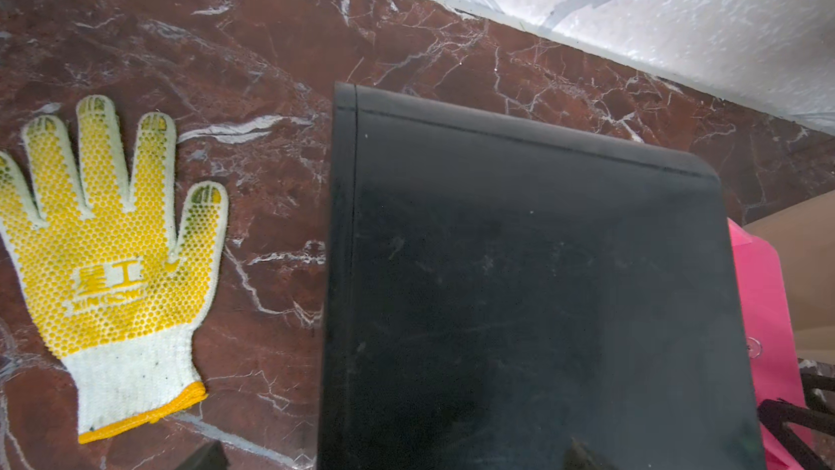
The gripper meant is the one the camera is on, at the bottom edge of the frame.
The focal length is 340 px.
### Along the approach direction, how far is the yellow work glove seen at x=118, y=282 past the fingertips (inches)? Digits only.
6.0

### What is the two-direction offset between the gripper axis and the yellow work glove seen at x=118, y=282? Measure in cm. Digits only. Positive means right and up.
-19.9, -3.2

